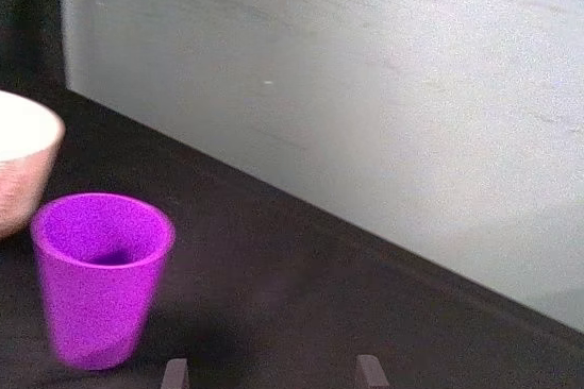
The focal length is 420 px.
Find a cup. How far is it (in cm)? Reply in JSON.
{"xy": [102, 246], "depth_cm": 24.6}
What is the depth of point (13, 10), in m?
0.830
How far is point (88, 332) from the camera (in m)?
0.216
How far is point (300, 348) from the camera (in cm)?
30.2
